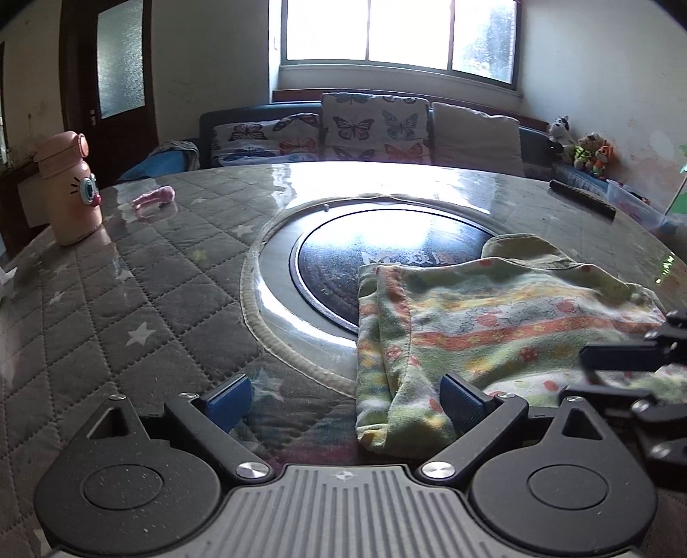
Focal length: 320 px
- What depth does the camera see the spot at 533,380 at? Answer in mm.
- Estimated at 154 mm.
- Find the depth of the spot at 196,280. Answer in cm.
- About 25 cm.
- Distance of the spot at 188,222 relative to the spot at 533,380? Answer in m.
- approx 0.38 m
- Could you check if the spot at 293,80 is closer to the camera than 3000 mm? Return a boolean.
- true
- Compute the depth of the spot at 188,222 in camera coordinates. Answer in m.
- Looks like 0.34 m.
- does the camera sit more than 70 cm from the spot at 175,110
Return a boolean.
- true
